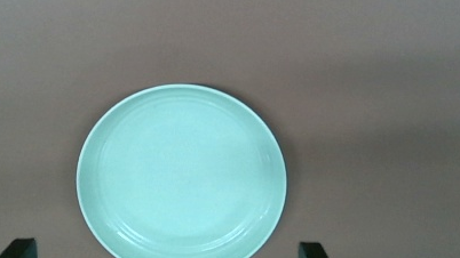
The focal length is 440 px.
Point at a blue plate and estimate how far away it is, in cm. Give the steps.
Position in the image: (181, 175)
Opposite edges: (77, 182), (285, 182)
Apparent span = 285 - 77 = 208 px
Real span ~ 19.7 cm
Distance = focal length * real span / apparent span = 440 * 19.7 / 208 = 41.7 cm
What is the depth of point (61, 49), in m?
0.421
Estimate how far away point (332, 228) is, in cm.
44.8
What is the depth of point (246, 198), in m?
0.438
